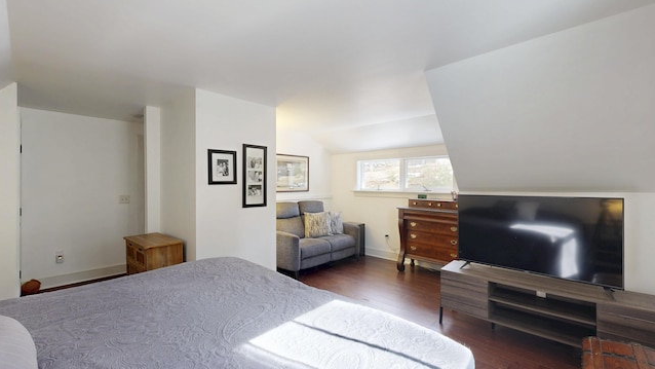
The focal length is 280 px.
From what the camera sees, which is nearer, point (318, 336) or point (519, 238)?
point (318, 336)

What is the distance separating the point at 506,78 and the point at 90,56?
2992mm

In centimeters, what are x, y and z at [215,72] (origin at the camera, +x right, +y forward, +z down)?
(-93, 235, -93)

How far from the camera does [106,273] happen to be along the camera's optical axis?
12.7 feet

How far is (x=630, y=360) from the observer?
1401mm

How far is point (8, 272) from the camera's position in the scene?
8.29 feet

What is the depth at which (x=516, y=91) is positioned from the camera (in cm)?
208

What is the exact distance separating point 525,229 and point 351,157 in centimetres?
339

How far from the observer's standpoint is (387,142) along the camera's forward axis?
4713 mm

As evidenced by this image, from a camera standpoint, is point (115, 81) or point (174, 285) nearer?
point (174, 285)

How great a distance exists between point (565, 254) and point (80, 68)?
4.19 m

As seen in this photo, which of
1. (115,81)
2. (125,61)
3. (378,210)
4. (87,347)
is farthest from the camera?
(378,210)

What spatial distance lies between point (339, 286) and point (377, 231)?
1.68 m

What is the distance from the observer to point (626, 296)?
2.10 m

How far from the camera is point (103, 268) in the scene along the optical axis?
3857 mm

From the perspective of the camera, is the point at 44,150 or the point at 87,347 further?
the point at 44,150

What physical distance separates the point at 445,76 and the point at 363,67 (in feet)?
2.13

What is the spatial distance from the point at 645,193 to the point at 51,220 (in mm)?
6042

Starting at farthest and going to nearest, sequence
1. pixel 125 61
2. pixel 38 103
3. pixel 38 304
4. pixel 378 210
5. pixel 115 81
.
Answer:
1. pixel 378 210
2. pixel 38 103
3. pixel 115 81
4. pixel 125 61
5. pixel 38 304

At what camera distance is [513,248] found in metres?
2.58

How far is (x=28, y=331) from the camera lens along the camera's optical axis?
110cm

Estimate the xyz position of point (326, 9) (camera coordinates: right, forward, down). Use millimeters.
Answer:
(-2, 1474, -910)

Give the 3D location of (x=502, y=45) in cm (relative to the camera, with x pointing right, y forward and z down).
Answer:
(115, 185, -91)
